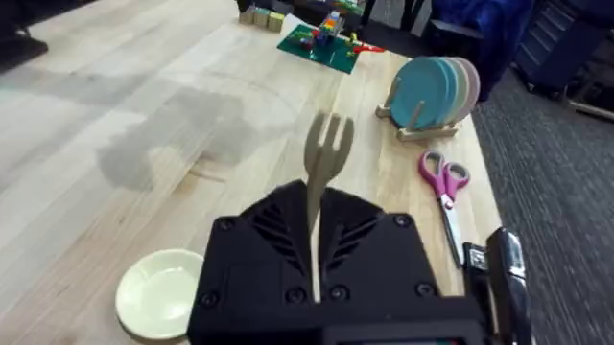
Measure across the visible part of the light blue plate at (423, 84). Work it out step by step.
Physical size: about 9.3 cm
Edge pixels: (397, 89), (453, 100)
Apparent size = sqrt((453 - 397)^2 + (100 - 89)^2) = 57 px
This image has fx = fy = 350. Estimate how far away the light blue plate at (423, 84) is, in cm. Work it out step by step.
Distance = focal length * physical size / apparent size = 350 * 9.3 / 57 = 57.1 cm
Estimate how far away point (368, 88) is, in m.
0.68
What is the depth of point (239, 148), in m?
0.46
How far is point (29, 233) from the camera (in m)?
0.31
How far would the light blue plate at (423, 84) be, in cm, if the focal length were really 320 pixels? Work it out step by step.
Distance = focal length * physical size / apparent size = 320 * 9.3 / 57 = 52.2 cm
